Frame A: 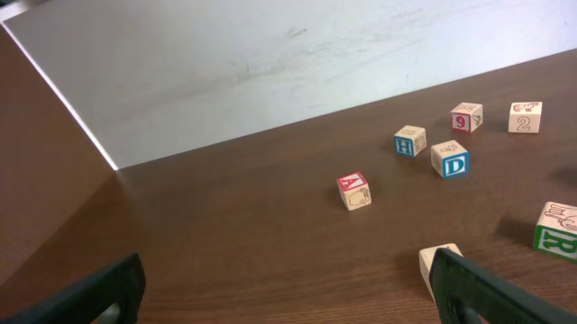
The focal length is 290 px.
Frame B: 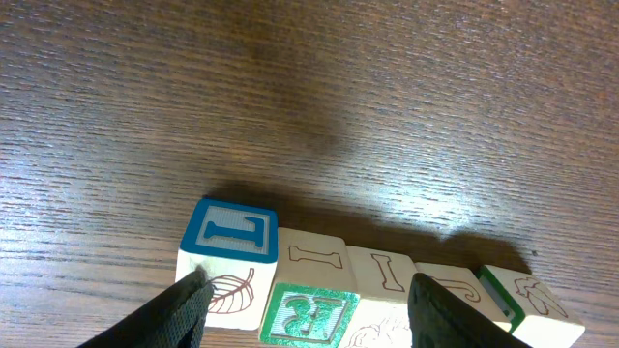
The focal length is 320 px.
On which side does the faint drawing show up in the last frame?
right
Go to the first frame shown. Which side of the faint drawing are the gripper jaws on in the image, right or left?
left
